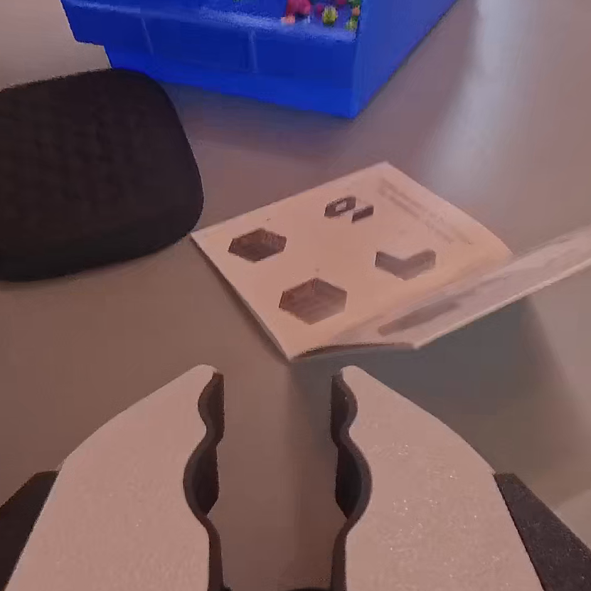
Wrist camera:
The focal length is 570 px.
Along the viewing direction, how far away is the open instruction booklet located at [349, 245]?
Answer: ~0.284 m
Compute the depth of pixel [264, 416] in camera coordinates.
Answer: ~0.214 m
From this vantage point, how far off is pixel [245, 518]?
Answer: ~0.182 m
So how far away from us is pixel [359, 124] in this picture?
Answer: ~0.376 m
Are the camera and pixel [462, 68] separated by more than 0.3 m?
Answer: yes
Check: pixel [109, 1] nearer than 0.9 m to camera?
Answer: yes
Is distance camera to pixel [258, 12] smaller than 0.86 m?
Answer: yes
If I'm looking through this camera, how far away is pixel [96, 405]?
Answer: ~0.221 m
